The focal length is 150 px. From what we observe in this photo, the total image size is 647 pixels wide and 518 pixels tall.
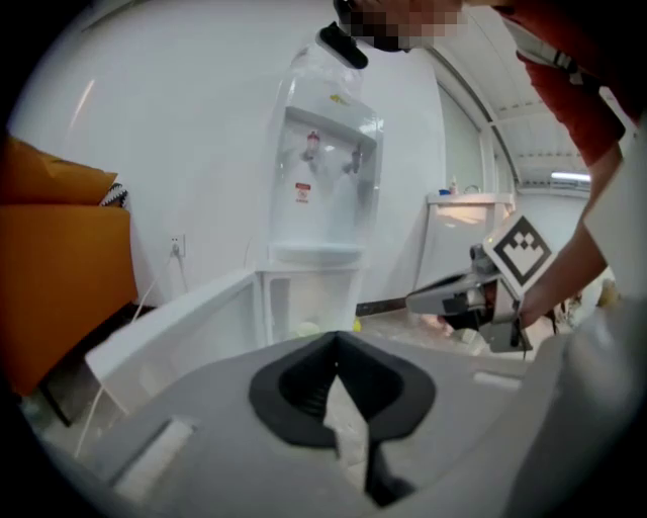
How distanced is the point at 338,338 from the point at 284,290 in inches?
12.21

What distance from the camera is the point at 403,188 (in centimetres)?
87.7

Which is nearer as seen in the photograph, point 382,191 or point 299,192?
point 299,192

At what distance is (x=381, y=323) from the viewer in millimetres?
882

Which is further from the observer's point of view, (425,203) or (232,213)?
(425,203)

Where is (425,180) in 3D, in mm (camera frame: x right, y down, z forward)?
(707, -565, 955)

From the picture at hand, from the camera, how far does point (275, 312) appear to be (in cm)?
51.8

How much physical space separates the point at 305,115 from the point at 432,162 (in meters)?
1.188

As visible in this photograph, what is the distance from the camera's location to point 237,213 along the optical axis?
19.14 inches

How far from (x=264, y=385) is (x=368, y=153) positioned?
0.522 metres

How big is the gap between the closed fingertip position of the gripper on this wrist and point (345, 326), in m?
0.401

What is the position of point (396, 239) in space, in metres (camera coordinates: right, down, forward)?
(0.425, -0.111, 0.915)

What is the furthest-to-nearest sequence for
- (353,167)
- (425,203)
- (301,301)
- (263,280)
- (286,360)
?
(425,203) → (301,301) → (353,167) → (263,280) → (286,360)

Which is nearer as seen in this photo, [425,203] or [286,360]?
[286,360]

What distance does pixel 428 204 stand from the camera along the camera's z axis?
3.276 ft

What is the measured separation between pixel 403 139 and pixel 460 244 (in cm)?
79.8

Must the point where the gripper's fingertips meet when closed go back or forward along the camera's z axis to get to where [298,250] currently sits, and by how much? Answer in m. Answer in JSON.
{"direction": "forward", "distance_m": 0.208}

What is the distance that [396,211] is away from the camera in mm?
880

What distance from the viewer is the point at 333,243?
394mm

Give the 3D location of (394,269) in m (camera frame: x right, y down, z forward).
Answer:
(0.426, 0.084, 0.951)

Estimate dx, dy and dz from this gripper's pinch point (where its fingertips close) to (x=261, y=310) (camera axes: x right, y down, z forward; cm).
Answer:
(-16.9, 7.3, 22.3)

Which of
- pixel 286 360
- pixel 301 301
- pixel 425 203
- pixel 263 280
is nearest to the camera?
pixel 286 360

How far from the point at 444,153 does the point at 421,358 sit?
67.72 inches

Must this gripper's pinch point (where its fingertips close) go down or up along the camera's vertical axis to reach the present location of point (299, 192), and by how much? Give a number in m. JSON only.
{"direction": "up", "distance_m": 0.204}

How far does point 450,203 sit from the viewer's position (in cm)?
84.9

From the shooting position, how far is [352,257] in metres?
0.382

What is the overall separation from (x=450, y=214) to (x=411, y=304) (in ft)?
3.456
